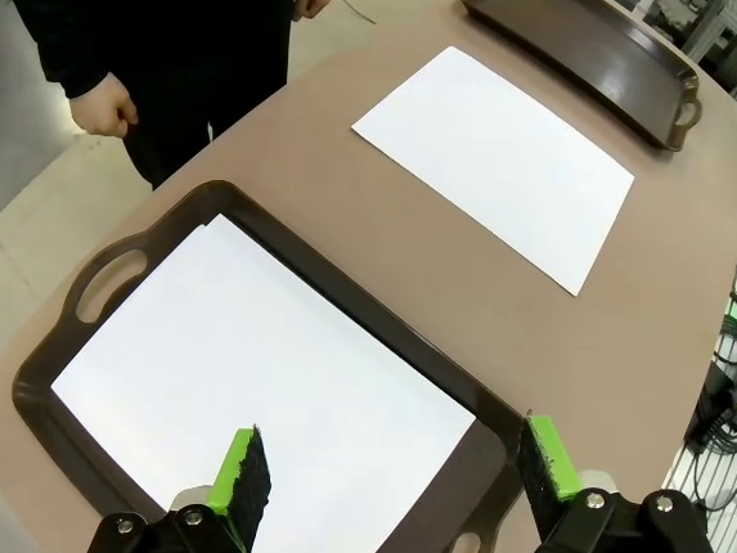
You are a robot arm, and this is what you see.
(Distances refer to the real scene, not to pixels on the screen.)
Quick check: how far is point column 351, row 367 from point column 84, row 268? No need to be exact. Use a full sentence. The distance separating point column 351, row 367 and point column 84, row 268 is roughly 10 in.
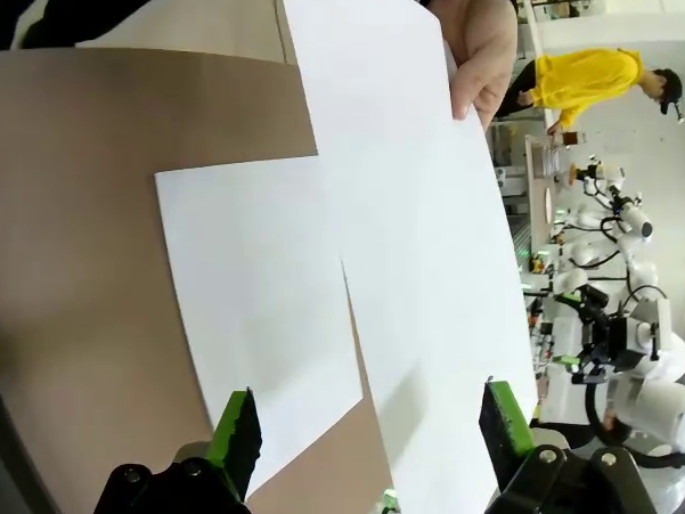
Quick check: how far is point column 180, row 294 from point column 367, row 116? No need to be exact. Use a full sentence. The distance separating point column 180, row 294 and point column 367, row 116 is roughly 8 in.
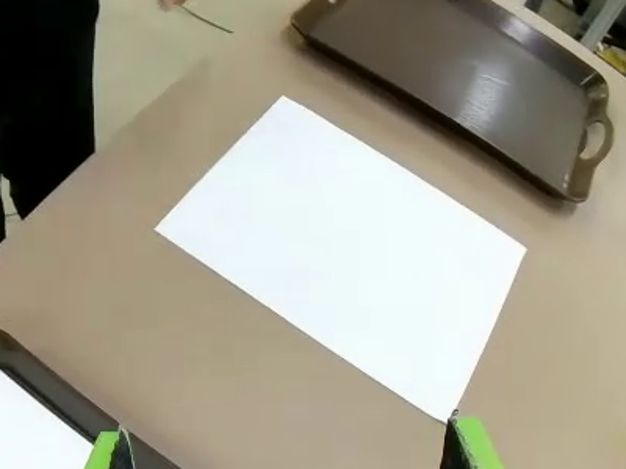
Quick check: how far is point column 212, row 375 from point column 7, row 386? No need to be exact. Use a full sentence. The distance separating point column 212, row 375 and point column 7, row 386 is roughly 6 in.
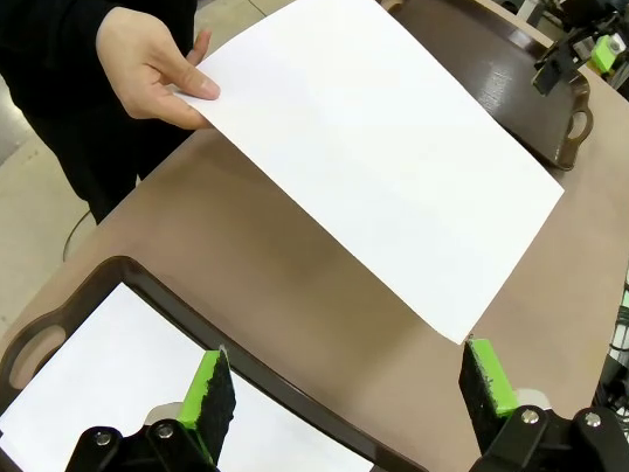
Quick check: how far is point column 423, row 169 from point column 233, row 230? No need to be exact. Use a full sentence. The distance separating point column 423, row 169 and point column 233, row 230 is roughly 8 in.
